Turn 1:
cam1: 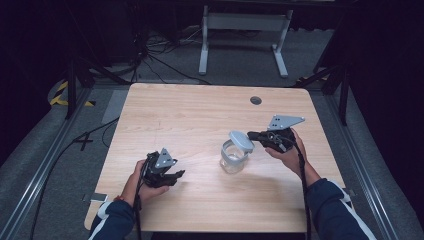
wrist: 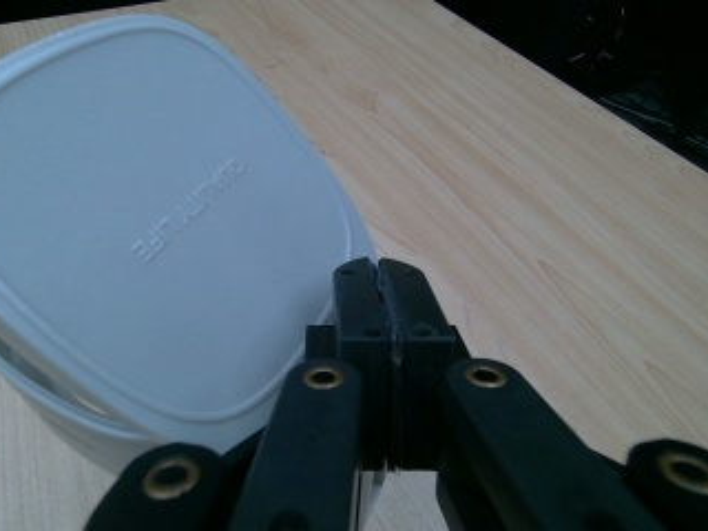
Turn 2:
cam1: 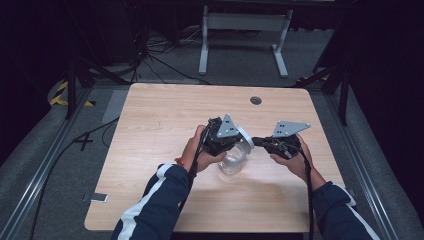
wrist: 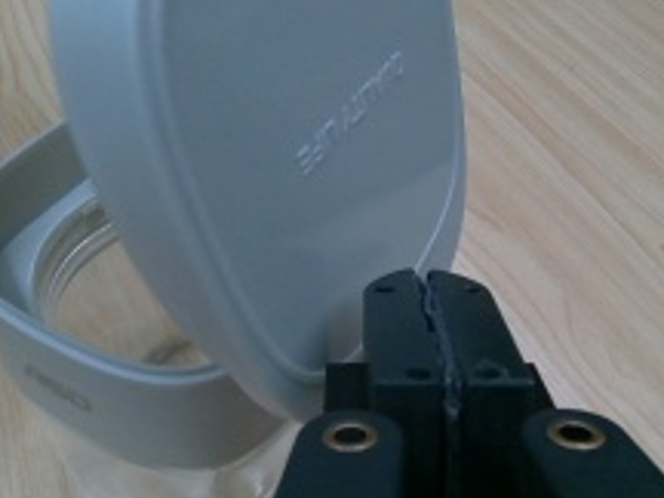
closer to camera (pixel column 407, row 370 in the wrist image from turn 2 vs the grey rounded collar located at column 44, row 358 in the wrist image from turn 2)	pixel column 407, row 370 in the wrist image from turn 2
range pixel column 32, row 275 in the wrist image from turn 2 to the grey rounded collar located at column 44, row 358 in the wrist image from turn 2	3.1cm
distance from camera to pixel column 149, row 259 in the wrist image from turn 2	8.2cm
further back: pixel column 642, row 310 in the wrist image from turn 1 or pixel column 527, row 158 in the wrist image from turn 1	pixel column 527, row 158 in the wrist image from turn 1
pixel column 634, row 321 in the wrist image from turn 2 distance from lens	26.1cm
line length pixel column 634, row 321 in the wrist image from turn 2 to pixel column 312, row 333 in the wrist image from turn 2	20.1cm
